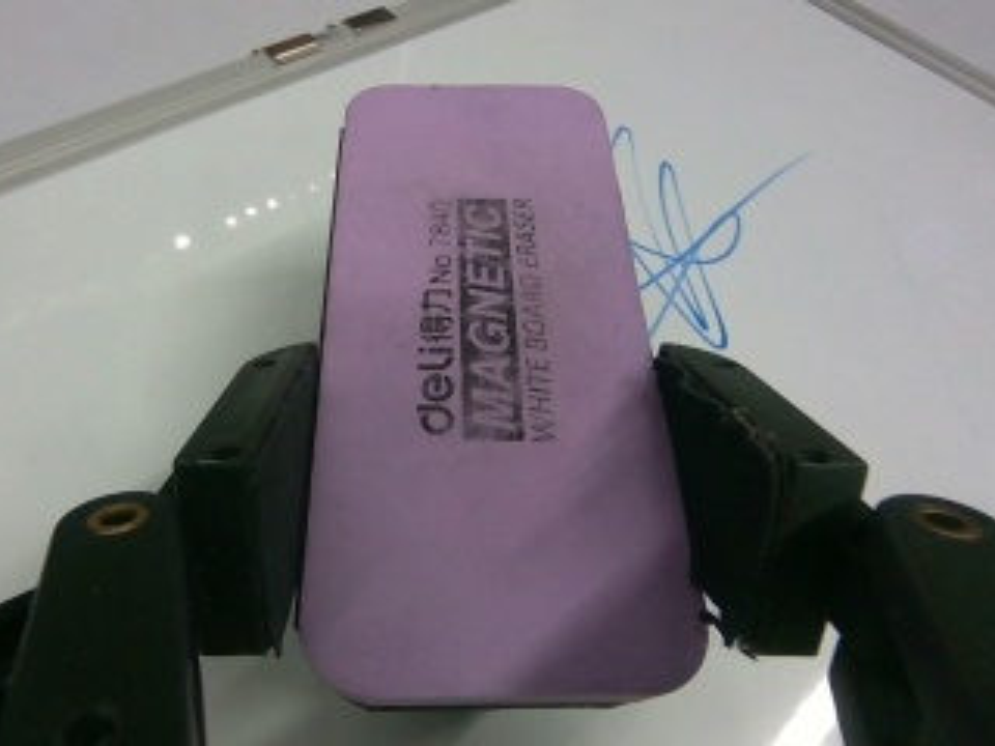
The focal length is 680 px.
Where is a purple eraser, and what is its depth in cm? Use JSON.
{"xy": [499, 598], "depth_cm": 7.7}
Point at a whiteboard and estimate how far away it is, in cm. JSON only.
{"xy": [7, 352], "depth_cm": 15.3}
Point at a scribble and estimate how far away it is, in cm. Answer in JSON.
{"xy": [676, 253], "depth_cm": 19.9}
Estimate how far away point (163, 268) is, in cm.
17.2
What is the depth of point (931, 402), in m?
0.180
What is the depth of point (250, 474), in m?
0.067
